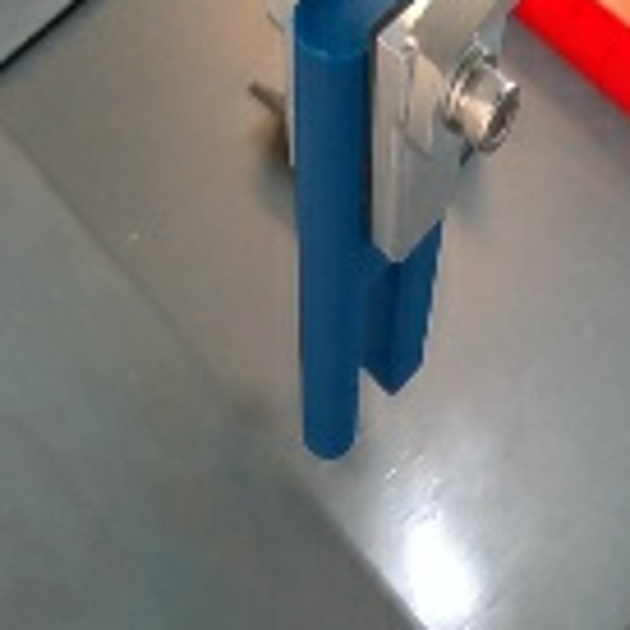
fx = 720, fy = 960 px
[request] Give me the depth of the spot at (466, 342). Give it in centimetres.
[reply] 43.2 centimetres or so.
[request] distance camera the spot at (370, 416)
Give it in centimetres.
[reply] I'd say 41.7 centimetres.
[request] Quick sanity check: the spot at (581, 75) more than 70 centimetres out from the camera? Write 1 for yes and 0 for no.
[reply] 0
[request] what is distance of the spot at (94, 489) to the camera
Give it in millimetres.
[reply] 312 millimetres or so.
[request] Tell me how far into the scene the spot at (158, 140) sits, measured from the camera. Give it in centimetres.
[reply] 50.4 centimetres, roughly.
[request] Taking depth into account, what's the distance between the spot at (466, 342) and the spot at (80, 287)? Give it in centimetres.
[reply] Roughly 22.8 centimetres in a straight line.
